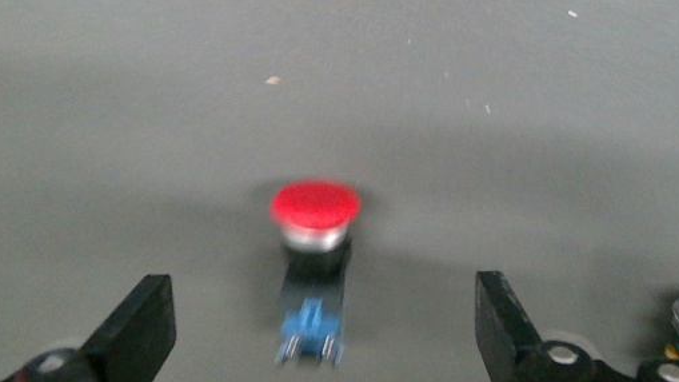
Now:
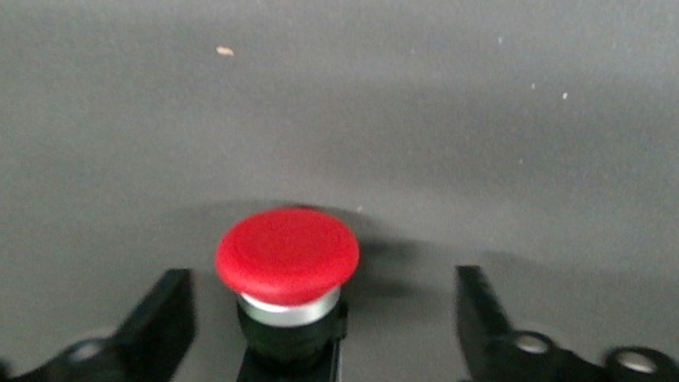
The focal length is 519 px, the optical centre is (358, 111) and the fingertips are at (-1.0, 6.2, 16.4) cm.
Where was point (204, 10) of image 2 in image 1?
[261, 54]
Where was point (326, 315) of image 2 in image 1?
[339, 243]
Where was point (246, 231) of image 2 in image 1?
[289, 191]
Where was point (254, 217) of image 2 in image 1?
[293, 183]
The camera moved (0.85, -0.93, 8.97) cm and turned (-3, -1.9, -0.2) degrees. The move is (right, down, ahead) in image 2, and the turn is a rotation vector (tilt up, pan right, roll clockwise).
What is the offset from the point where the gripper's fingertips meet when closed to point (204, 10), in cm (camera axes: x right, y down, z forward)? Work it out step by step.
Match in image 1: (261, 54)
Lens distortion: small
With the camera's turn undone = (261, 54) rotated by (3, 1.9, 0.2) degrees = (278, 26)
Disparity in x = 278 − 204 = 74 px
Pixels from centre = 278 − 358 = -80 px
Depth = (focal length × move right − pixels from centre × move ahead) ÷ disparity = (519 × 0.85 − (-80) × 8.97) ÷ 74 = (441.15 − (-717.6)) ÷ 74 = 1158.75 ÷ 74 = 15.7 cm
Right of the camera = (x − centre x) × depth ÷ focal length = (204 − 358) × 15.7 ÷ 519 = -4.7 cm
Down from the camera = (y − centre y) × depth ÷ focal length = (10 − 111) × 15.7 ÷ 519 = -3.1 cm
Offset = (right, down, depth) − fingertips = (-4.7, -3.1, 15.7) − (-1.0, 6.2, 16.4) = (-3.7, -9.3, -0.7) cm
Would closing now pinch that exact spot? no
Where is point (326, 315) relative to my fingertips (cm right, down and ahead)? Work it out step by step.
Match in image 1: (339, 243)
Lens distortion: small
With the camera's turn undone = (339, 243) rotated by (3, 1.9, 0.2) degrees = (356, 214)
Disparity in y = 214 − 315 = -101 px
Pixels from centre = 214 − 111 = 103 px
Depth = (focal length × move down − pixels from centre × move ahead) ÷ disparity = (519 × (-0.93) − 103 × 8.97) ÷ (-101) = (-482.67 − 923.91) ÷ (-101) = -1406.58 ÷ (-101) = 13.9 cm
Right of the camera = (x − centre x) × depth ÷ focal length = (326 − 358) × 13.9 ÷ 519 = -0.9 cm
Down from the camera = (y − centre y) × depth ÷ focal length = (315 − 111) × 13.9 ÷ 519 = 5.5 cm
Offset = (right, down, depth) − fingertips = (-0.9, 5.5, 13.9) − (-1.0, 6.2, 16.4) = (0.1, -0.7, -2.5) cm
Would closing now pinch that exact spot? yes
